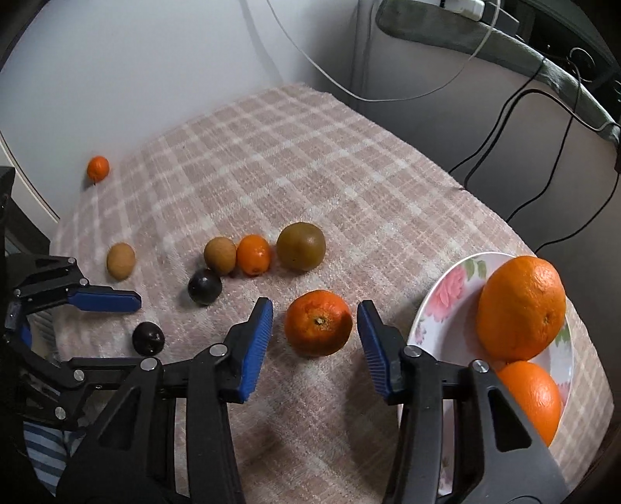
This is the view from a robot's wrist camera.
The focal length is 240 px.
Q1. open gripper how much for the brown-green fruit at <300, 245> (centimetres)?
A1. Approx. 3.2 cm.

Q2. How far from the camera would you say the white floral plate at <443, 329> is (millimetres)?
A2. Approx. 128 mm.

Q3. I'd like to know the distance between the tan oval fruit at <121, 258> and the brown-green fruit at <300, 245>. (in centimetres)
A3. Approx. 14.4 cm.

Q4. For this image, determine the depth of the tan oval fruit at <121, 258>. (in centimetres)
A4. Approx. 14.4 cm.

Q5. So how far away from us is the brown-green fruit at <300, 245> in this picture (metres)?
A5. Approx. 0.152 m.

